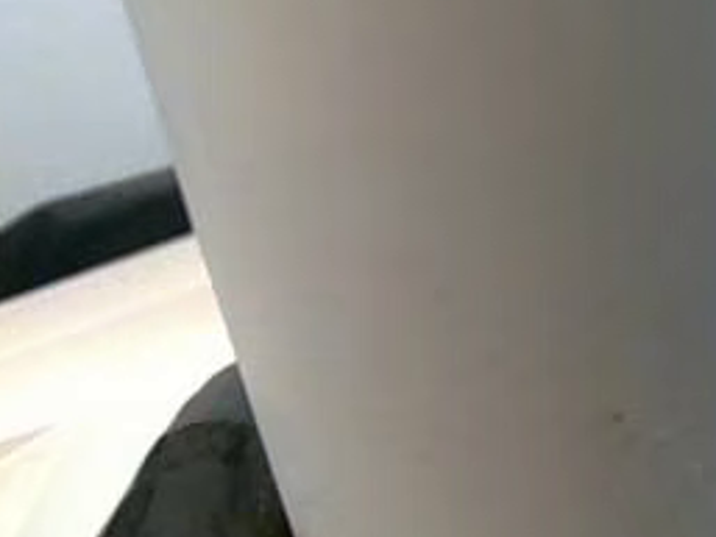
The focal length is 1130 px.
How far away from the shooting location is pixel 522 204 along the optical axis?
0.173 ft

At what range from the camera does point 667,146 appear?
0.053 m

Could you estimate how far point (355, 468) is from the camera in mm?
61

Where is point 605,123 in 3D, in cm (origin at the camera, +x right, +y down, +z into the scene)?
(1.2, -0.7, 5.2)

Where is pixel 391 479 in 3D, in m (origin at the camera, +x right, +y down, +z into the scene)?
(0.002, 0.011, 0.060)

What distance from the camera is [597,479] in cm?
5.8

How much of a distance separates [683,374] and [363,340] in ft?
0.054

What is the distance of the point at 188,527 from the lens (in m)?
0.065

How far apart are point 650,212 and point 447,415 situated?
0.014m

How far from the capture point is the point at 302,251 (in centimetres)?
5.7

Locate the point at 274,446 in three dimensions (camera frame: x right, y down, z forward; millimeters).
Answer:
(-5, 10, 66)

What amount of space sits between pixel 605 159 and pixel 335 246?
1.4 centimetres

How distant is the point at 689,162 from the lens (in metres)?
0.053

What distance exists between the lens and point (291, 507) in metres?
0.067

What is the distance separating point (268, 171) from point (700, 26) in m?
0.022

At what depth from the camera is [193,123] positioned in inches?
2.31

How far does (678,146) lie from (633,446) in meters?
0.016
